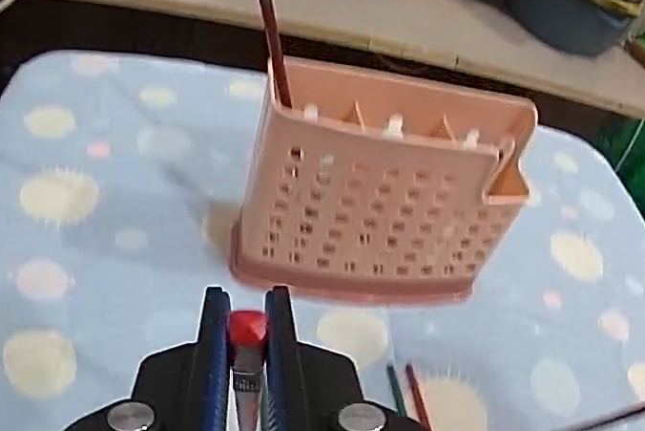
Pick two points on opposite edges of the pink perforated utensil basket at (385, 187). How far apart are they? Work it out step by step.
Physical span ≈ 15.6 cm
Edge pixels: (365, 300), (407, 77)
Apparent span = sqrt((407 - 365)^2 + (300 - 77)^2) = 227 px
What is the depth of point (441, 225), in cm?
35.8
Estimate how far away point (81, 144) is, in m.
0.476
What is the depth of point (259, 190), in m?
0.354
